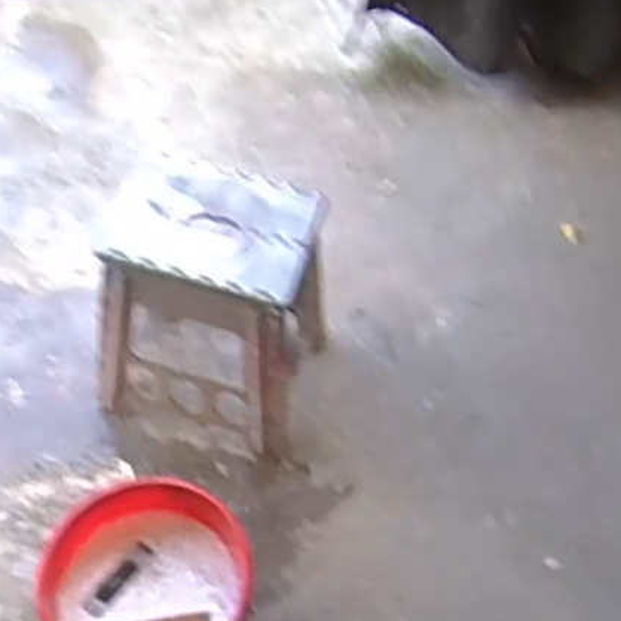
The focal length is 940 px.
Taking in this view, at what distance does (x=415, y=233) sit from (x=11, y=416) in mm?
850

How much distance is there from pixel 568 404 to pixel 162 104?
1092mm

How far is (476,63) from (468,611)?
4.126 ft

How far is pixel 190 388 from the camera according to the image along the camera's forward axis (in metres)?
1.521

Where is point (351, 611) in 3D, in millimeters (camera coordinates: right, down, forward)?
(62, 458, 1444)

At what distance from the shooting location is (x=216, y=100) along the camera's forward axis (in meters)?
2.092

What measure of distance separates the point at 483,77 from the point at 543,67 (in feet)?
0.521

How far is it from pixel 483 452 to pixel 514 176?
63.5cm

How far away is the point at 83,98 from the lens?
6.864 ft

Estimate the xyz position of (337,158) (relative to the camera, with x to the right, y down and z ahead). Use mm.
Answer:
(61, -341, 2085)

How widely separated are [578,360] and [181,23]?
122.9 cm

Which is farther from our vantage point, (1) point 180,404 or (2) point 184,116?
(2) point 184,116

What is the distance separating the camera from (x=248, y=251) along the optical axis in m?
1.322

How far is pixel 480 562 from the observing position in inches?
59.29

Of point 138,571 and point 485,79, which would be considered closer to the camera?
point 138,571

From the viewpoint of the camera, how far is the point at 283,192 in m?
1.403

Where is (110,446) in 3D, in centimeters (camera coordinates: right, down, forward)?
(-34.1, 23.2, 159.8)

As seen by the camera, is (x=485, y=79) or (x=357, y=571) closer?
(x=357, y=571)

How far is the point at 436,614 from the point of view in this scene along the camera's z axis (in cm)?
145.0

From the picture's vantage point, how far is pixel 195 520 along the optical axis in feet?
4.290

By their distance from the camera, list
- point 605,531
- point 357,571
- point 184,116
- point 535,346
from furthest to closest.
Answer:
point 184,116 > point 535,346 > point 605,531 > point 357,571

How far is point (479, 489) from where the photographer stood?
1.592 metres

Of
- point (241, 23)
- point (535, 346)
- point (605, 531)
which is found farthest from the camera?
point (241, 23)
